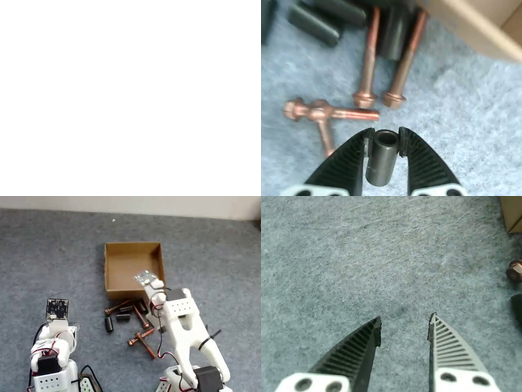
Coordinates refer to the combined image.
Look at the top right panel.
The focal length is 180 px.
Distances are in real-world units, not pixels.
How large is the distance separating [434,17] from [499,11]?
49mm

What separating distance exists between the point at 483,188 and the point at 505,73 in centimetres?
11.9

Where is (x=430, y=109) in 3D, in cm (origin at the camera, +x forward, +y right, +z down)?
(16.0, 3.0, 1.0)

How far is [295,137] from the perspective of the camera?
167 mm

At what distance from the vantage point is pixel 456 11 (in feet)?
0.292

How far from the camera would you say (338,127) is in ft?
0.538

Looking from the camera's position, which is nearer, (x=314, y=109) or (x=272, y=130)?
(x=314, y=109)

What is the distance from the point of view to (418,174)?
85 mm

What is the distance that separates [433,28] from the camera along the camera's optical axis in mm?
139

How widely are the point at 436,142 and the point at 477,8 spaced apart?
0.375 ft

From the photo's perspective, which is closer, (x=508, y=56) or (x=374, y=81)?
(x=508, y=56)

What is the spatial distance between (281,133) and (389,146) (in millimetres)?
113

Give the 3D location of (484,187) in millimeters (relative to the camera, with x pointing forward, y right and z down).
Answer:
(189, 90, 91)

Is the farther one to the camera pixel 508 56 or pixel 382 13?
pixel 382 13

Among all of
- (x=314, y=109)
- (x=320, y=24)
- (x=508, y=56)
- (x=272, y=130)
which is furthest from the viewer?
(x=272, y=130)

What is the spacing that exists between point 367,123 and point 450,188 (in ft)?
0.332

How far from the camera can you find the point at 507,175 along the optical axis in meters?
0.185

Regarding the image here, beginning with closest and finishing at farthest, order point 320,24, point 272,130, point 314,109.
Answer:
1. point 320,24
2. point 314,109
3. point 272,130

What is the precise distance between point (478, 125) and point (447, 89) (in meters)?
0.046

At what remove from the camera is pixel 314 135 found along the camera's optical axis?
166 mm

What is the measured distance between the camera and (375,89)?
154 mm

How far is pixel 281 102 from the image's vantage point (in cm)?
15.5

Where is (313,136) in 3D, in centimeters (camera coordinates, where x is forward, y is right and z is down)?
(16.7, -7.5, 3.5)
